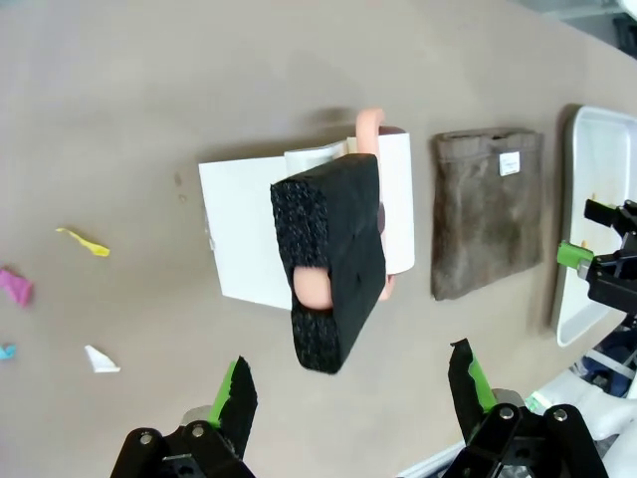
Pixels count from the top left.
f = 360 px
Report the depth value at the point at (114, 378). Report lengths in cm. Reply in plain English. From the lens, the point at (114, 378) is about 25.6 cm away.
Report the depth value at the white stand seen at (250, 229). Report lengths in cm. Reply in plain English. From the lens, the white stand seen at (250, 229) is about 23.1 cm away.
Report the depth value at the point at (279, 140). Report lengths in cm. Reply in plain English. From the lens, the point at (279, 140) is about 25.8 cm away.
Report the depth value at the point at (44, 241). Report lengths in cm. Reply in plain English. From the lens, the point at (44, 241) is about 20.9 cm away.
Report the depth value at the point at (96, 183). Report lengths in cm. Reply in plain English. From the lens, the point at (96, 183) is about 21.5 cm away.
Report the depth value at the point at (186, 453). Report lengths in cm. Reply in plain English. From the lens, the point at (186, 453) is about 8.4 cm away.
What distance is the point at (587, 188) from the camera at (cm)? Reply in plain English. In this image, the depth of the point at (587, 188) is roughly 43.2 cm.
